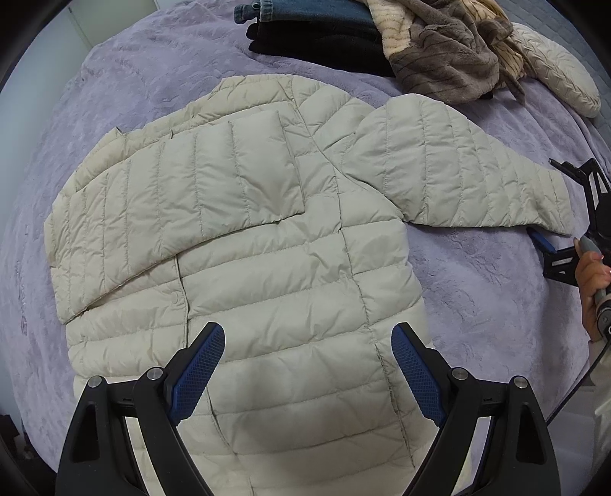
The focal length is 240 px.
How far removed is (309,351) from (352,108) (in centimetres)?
23.8

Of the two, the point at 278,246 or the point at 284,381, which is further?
the point at 278,246

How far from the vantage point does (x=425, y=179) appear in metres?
0.183

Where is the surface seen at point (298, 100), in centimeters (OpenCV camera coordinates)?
(-0.9, -17.3, 21.2)

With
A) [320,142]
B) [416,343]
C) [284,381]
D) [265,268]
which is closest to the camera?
[416,343]

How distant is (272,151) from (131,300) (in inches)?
7.31

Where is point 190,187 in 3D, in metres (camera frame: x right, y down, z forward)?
(-0.100, -0.062, 0.178)

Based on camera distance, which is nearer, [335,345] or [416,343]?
[416,343]

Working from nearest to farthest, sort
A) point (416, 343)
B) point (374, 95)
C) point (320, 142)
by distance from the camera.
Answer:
point (416, 343) < point (320, 142) < point (374, 95)

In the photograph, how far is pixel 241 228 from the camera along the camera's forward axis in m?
0.180

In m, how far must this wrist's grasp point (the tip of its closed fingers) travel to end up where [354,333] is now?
0.045

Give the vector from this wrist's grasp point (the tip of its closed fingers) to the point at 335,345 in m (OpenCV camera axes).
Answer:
(0.020, 0.024, 0.022)

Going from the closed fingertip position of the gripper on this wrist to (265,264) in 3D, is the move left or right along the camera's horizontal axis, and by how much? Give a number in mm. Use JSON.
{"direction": "left", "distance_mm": 30}

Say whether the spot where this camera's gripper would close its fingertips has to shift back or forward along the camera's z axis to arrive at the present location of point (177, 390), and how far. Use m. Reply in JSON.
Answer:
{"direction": "back", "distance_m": 0.069}

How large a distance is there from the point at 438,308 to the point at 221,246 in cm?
18.9

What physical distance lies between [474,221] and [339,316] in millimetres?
163

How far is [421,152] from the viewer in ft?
0.600

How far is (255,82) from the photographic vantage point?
0.212 metres

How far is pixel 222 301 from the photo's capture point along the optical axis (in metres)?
0.163

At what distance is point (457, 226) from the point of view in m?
0.188

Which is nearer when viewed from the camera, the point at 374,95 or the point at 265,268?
the point at 265,268

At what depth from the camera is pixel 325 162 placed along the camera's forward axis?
19.5cm

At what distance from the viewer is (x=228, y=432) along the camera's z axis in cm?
13.8

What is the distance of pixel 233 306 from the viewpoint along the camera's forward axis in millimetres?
162

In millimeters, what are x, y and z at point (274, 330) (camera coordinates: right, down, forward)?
(-23, 49, 156)

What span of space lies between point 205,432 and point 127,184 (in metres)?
0.239

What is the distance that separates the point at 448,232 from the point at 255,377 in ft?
0.680
